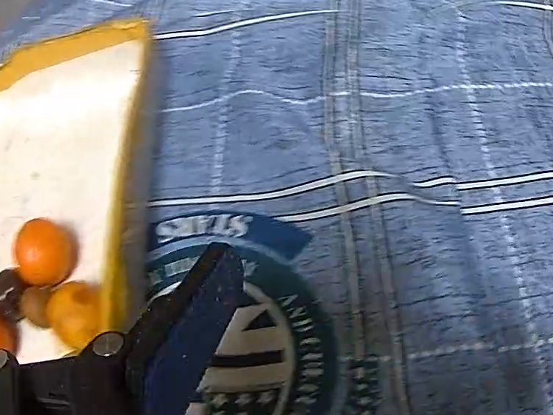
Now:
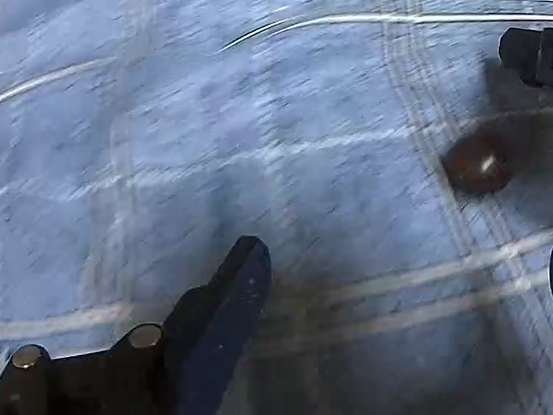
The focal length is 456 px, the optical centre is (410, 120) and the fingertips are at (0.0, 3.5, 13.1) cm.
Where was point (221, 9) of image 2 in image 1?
out of view
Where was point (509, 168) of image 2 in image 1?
out of view
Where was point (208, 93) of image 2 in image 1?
[420, 43]
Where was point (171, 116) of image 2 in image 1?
[390, 55]
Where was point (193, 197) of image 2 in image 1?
[415, 109]
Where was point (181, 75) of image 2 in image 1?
[395, 28]
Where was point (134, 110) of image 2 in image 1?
[359, 48]
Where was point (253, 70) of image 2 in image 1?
[452, 31]
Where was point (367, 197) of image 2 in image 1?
[540, 121]
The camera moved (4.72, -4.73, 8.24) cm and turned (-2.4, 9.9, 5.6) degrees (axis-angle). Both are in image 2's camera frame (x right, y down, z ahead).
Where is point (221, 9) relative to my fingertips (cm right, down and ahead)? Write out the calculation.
In image 1: out of view, so can't triangulate
Depth ~ 24.4 cm
Right of the camera ~ -11.0 cm
Down from the camera ~ -6.5 cm
Offset = (right, down, depth) - fingertips = (-11.0, -6.5, 24.4) - (0.0, 3.5, 13.1) = (-11.0, -10.0, 11.3) cm
Would closing now pinch that exact spot? no
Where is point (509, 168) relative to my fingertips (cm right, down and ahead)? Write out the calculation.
In image 1: out of view, so can't triangulate
Depth ~ 18.3 cm
Right of the camera = (x - centre x) * depth / focal length = (509 - 410) * 18.3 / 456 = 4.0 cm
Down from the camera = (y - centre y) * depth / focal length = (168 - 120) * 18.3 / 456 = 1.9 cm
Offset = (right, down, depth) - fingertips = (4.0, 1.9, 18.3) - (0.0, 3.5, 13.1) = (4.0, -1.6, 5.2) cm
Would closing now pinch that exact spot? no
